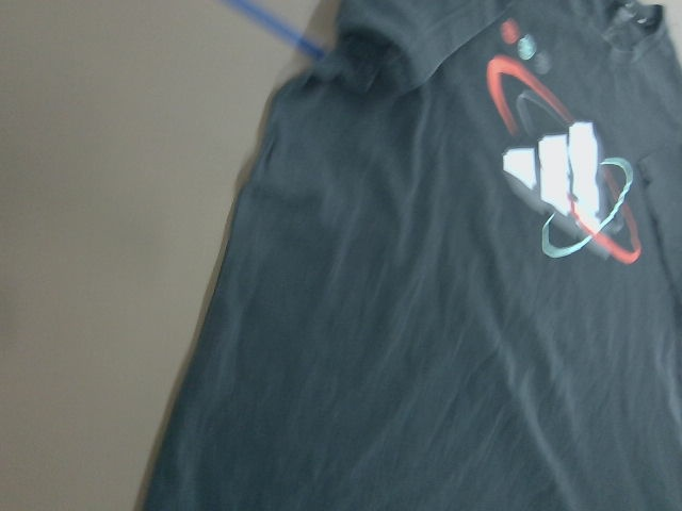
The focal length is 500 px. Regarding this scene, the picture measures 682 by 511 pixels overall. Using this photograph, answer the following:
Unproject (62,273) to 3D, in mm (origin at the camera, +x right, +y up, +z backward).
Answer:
(-124, -6, -220)

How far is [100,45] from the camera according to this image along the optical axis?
0.767ft

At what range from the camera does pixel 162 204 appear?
0.24m

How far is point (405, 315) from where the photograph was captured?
318 millimetres

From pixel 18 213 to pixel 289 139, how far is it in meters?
0.14

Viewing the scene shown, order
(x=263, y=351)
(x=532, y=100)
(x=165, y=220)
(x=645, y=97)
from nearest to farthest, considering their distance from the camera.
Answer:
(x=165, y=220), (x=263, y=351), (x=532, y=100), (x=645, y=97)

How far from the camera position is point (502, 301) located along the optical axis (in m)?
0.37

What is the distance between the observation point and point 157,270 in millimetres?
239

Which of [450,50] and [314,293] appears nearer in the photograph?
[314,293]

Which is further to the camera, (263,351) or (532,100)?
(532,100)

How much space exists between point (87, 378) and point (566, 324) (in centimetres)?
35.5

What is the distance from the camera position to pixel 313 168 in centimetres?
29.5

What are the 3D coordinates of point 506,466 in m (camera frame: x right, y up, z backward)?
(0.119, -0.150, -0.356)

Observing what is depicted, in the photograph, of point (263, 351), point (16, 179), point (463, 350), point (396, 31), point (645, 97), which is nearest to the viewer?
point (16, 179)

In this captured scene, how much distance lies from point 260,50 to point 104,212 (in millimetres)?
125

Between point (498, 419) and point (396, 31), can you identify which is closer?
point (396, 31)

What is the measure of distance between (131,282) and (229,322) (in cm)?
5.3

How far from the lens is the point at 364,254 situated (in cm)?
30.6

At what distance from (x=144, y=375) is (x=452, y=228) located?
219 mm

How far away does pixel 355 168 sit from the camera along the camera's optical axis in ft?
1.02

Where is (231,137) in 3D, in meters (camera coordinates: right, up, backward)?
(-0.058, 0.064, -0.264)

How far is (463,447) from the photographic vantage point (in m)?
0.33

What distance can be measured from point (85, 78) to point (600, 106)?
0.44 m
